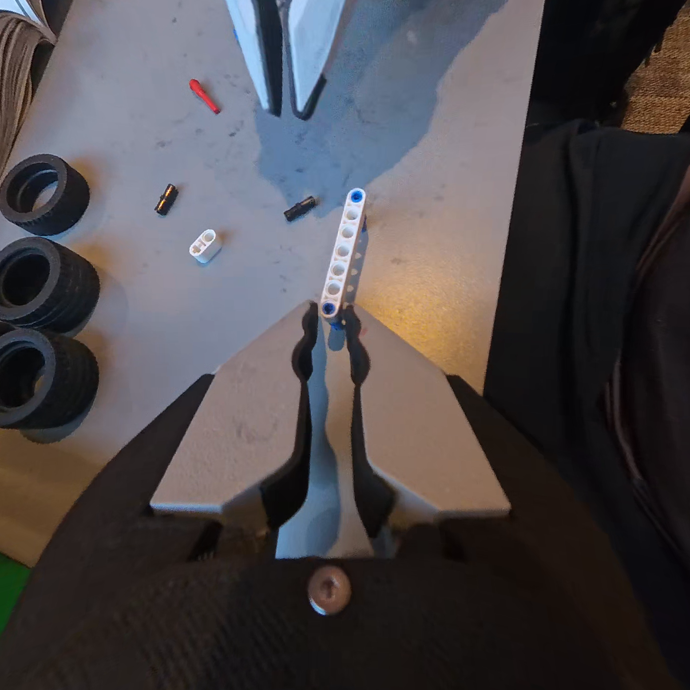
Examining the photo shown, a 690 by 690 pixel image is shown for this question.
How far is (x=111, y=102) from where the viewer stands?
20.7cm

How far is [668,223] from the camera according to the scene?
22.5 centimetres

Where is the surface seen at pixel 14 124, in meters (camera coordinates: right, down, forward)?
(-0.202, -0.135, 0.210)

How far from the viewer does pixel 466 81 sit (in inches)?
6.96

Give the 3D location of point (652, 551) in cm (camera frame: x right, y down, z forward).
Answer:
(16.1, 10.8, 19.5)

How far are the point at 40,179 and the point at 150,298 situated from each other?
10.4 cm

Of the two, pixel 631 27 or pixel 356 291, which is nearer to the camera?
pixel 356 291

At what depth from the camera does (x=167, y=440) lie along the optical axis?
7.6 centimetres

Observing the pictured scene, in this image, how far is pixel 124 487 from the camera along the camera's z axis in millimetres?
66

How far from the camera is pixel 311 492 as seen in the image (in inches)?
5.60

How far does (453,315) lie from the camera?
151mm

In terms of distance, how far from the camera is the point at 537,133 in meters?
0.28

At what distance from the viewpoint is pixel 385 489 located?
69 mm

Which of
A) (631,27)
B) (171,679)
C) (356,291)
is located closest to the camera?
(171,679)

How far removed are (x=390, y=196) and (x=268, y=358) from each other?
0.11 meters

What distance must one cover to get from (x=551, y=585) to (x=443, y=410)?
0.04m

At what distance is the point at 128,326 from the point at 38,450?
2.72 inches

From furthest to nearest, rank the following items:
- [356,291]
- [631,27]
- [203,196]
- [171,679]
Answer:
[631,27] > [203,196] > [356,291] > [171,679]

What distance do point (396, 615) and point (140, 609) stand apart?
34 mm

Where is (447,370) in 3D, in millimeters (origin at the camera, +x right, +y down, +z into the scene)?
(41, 10, 146)

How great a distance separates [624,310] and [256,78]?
9.10 inches

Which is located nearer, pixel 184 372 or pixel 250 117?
pixel 184 372

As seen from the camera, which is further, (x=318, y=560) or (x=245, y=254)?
(x=245, y=254)
